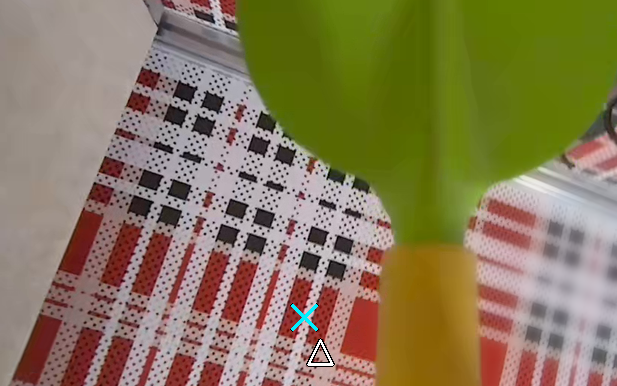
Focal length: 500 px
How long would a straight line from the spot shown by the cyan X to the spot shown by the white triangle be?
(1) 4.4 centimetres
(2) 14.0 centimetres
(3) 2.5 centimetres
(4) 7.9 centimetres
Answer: 1
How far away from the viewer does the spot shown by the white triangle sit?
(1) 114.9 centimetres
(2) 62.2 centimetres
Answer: 2
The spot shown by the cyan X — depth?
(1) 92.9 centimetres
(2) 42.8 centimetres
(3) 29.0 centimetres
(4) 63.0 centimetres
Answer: 4
